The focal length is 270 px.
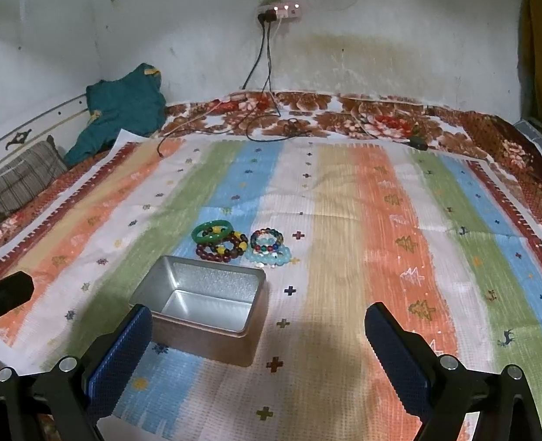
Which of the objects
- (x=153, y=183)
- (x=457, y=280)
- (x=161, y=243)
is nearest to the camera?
(x=457, y=280)

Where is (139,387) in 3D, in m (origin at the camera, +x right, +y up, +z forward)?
(-0.145, -0.183, 0.229)

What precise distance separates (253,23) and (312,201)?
89.4 centimetres

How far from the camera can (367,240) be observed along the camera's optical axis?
1.413 feet

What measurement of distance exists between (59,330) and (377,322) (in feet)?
1.393

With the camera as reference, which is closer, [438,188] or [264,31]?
[438,188]

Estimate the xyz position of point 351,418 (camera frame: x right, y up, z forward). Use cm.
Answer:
(8.2, -19.4, 20.5)

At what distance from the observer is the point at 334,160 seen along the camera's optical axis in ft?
2.246

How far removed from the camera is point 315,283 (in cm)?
36.3

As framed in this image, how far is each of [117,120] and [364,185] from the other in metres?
0.944

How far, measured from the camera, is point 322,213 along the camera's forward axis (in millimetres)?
491

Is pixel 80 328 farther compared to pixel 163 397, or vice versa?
pixel 80 328

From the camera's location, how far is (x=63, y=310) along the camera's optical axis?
317 mm

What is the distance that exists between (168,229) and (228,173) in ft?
0.761

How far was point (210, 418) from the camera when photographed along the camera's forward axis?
0.676 feet

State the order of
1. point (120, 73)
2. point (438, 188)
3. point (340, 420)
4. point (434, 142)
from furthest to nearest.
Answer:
point (120, 73) → point (434, 142) → point (438, 188) → point (340, 420)

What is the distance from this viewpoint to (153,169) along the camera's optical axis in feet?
2.335

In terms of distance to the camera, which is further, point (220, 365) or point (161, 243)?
point (161, 243)

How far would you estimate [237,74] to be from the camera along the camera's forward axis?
1.053 m

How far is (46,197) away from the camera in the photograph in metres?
0.645

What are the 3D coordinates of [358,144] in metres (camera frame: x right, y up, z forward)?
(0.266, 0.232, 0.769)

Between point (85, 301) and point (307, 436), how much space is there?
367mm

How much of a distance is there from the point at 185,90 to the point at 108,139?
456 mm
